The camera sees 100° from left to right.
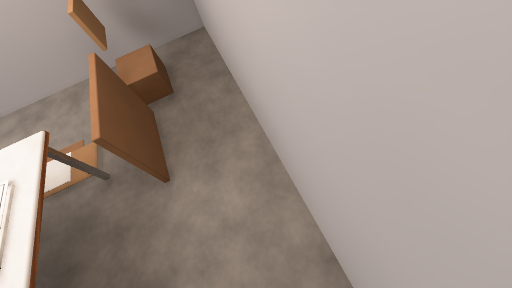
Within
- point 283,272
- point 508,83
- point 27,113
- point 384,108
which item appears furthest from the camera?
point 27,113

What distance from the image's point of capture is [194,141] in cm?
224.2

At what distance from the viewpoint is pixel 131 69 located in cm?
242.5

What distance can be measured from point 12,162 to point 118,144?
2.529ft

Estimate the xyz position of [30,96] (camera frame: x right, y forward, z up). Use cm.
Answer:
(-308.3, 295.9, 64.9)

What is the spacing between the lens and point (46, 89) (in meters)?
2.973

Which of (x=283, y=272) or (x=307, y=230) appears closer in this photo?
(x=283, y=272)

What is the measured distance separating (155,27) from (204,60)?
85.1 cm

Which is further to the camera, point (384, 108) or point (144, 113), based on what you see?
point (144, 113)

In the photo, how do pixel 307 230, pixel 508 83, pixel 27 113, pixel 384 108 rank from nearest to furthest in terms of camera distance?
pixel 508 83, pixel 384 108, pixel 307 230, pixel 27 113

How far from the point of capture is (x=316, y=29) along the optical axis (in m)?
0.452

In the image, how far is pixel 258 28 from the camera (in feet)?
2.679

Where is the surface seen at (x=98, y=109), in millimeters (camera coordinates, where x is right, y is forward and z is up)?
(-1068, 1467, 234)

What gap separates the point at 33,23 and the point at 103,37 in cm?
88.9

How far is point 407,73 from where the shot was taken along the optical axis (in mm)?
294

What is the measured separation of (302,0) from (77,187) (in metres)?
2.734

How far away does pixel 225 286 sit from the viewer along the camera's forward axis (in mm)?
1585

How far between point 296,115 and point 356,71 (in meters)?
0.477

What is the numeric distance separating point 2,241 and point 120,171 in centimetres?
104.1

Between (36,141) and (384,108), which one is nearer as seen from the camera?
(384,108)

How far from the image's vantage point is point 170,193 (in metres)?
2.013

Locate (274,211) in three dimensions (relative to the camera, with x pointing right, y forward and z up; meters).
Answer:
(0.151, 1.772, -0.553)

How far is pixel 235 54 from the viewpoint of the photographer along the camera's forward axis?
1.630m
